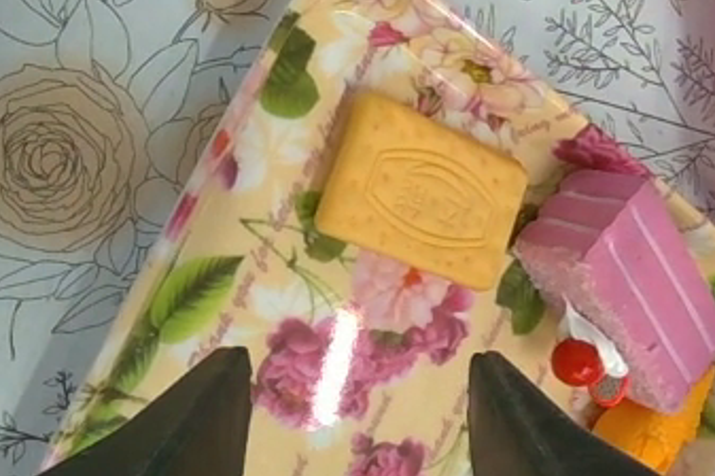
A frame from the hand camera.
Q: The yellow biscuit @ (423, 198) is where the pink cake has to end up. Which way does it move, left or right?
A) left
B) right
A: A
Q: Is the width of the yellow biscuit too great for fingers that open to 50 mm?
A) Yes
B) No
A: B
